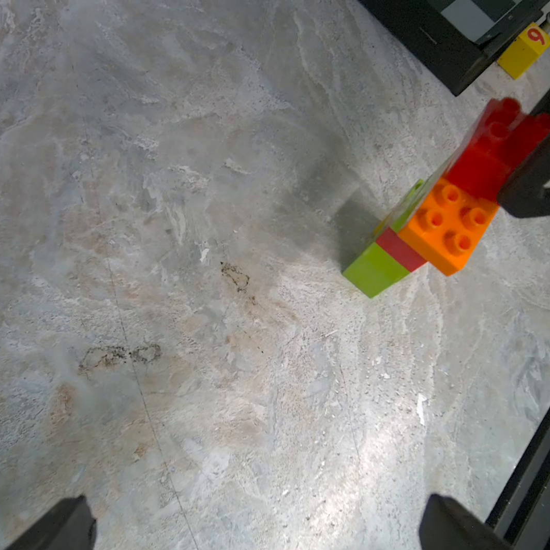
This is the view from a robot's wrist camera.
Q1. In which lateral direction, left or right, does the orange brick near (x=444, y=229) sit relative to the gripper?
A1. Pretty sure it's right.

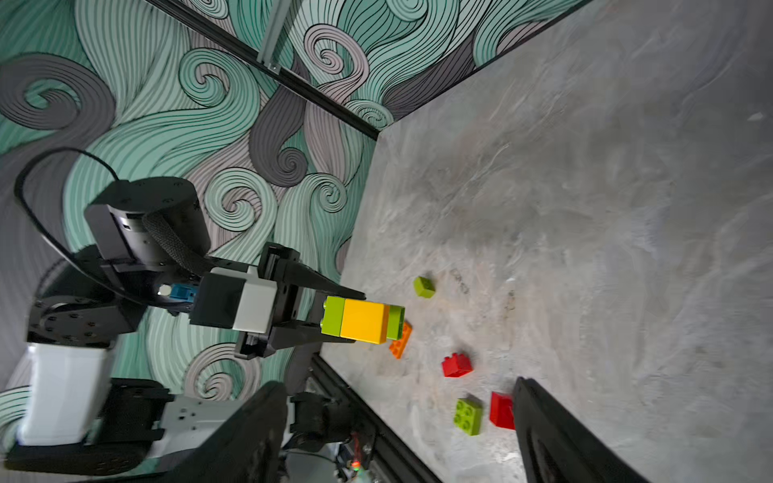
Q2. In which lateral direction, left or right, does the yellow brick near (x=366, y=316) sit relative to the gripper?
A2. Pretty sure it's left.

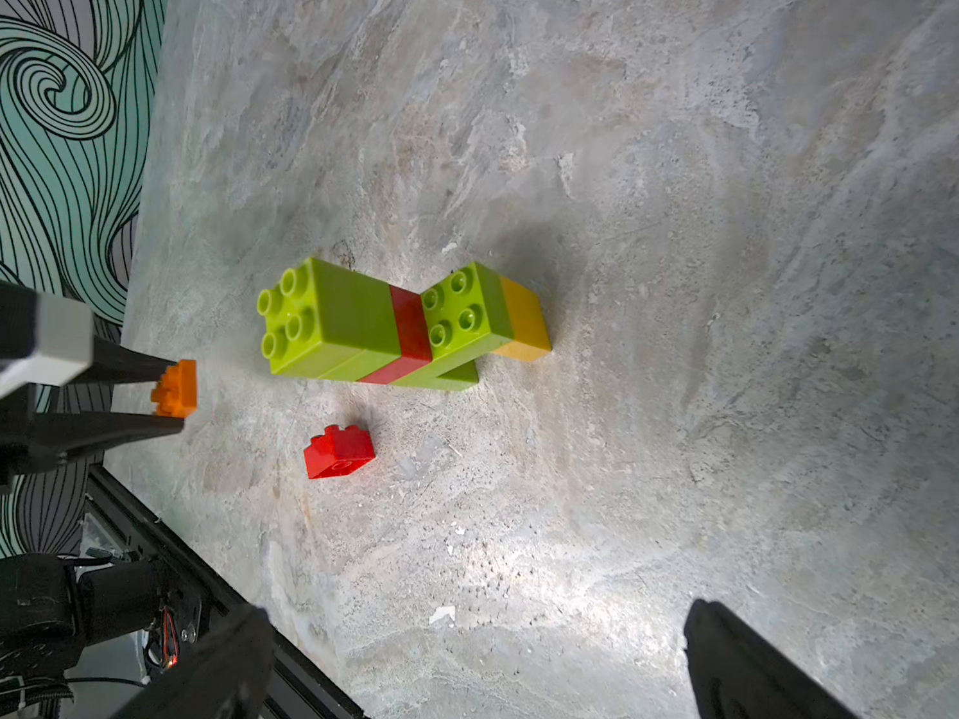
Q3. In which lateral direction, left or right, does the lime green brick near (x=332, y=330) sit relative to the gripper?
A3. Pretty sure it's left.

